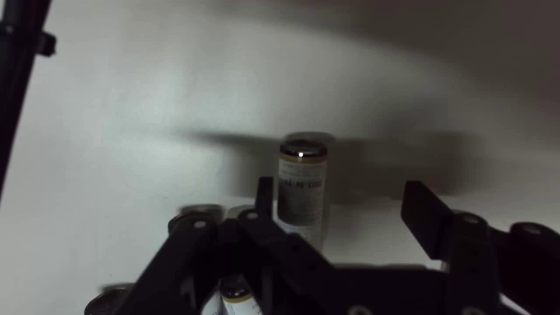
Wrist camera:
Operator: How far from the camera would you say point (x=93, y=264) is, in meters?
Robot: Close to 0.186 meters.
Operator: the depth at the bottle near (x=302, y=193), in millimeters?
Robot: About 152 millimeters from the camera.
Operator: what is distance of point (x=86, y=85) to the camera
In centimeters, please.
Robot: Maybe 15.8 centimeters.
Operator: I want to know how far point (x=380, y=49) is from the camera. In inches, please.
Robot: The depth is 6.2 inches.
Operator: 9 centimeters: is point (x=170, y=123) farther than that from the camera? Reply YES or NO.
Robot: YES.
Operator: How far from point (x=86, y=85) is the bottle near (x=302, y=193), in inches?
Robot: I get 4.6 inches.
